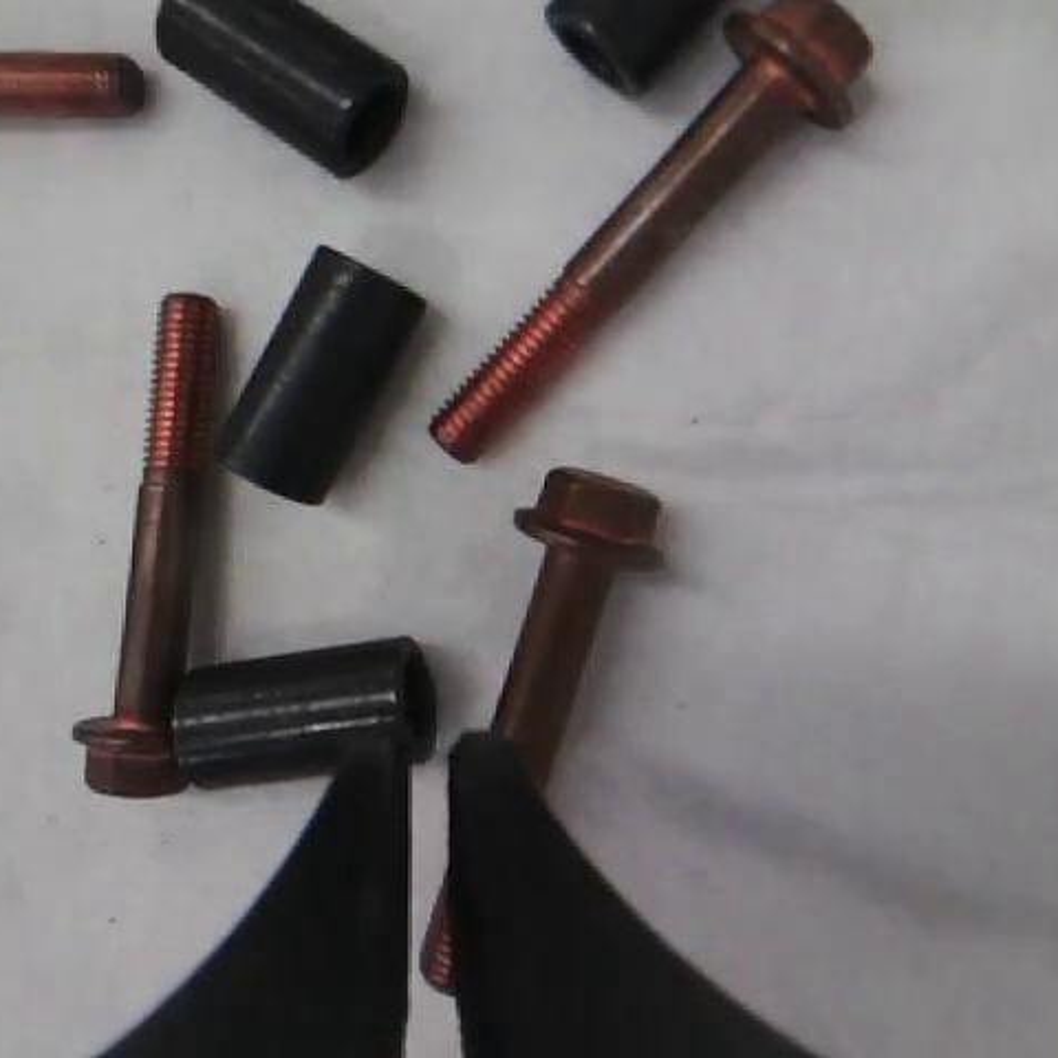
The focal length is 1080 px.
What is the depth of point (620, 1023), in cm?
6.7
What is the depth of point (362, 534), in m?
0.17
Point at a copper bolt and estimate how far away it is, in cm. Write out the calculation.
Location: (131, 761)
Endpoints: (128, 797), (164, 300)
Size in the image = sqrt((164 - 128)^2 + (797 - 300)^2) = 498 px
Physical size ≈ 7.4 cm
Depth = focal length * physical size / size in the image = 1080 * 7.4 / 498 = 16.0 cm
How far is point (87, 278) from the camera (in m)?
0.18
